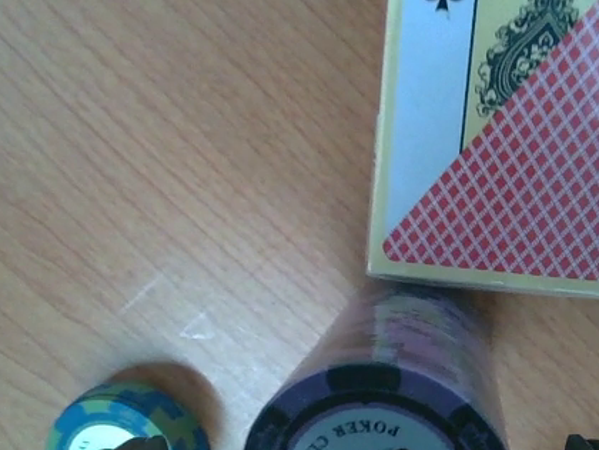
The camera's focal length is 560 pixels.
The pink-white card pack located at (549, 112) and the spot at pixel (174, 277) are 104 millimetres apart.
The spot at pixel (251, 250) and the spot at pixel (264, 419) are 75 millimetres apart.
The spot at pixel (250, 397) and the spot at pixel (421, 183) are 79 millimetres apart.
The spot at pixel (502, 146) and the spot at pixel (582, 235) are 25 millimetres apart.
From the camera's viewpoint, the farther of the spot at pixel (264, 419) and the spot at pixel (582, 235) is the spot at pixel (582, 235).
Of the pair the pink-white card pack located at (549, 112) and the spot at pixel (250, 397), the one farther out is the spot at pixel (250, 397).
